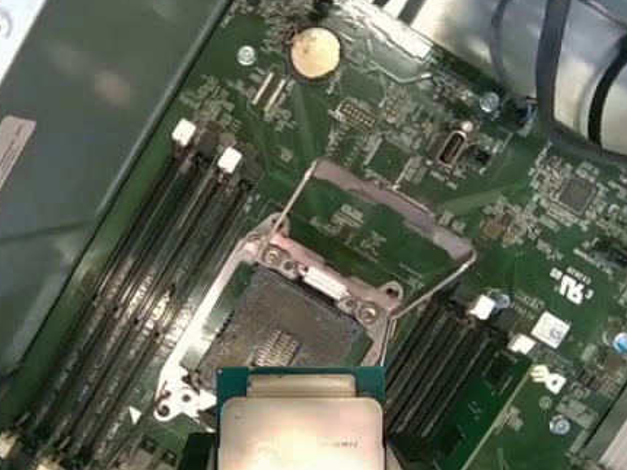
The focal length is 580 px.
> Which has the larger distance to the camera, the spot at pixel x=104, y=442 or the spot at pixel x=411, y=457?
The farther one is the spot at pixel x=104, y=442.
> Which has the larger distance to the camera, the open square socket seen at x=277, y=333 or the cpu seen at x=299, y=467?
The farther one is the open square socket.
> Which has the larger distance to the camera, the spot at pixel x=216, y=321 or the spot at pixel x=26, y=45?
The farther one is the spot at pixel x=216, y=321.
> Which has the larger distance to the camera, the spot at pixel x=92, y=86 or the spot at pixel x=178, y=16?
The farther one is the spot at pixel x=178, y=16.
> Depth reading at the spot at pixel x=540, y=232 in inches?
Close to 9.8 in.
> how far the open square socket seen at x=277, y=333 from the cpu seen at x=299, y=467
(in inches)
Best guess: 3.8 in.
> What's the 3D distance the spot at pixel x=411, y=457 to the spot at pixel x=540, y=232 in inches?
Estimated: 5.7 in.
